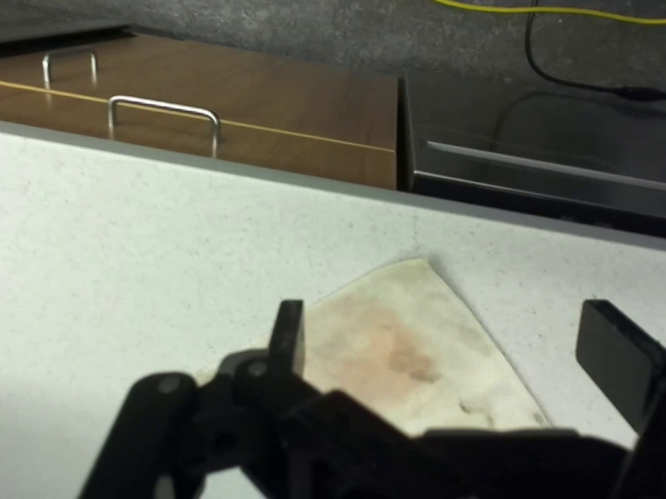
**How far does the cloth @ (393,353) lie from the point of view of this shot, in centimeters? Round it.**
Close to 43 cm.

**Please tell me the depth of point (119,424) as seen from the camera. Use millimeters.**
That's 97 mm.

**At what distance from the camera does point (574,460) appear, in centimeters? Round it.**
Looks like 9 cm.

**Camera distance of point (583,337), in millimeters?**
Roughly 155 mm.

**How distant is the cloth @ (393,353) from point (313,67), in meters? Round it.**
It comes to 0.73 m.

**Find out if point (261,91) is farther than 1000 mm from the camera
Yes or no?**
No.

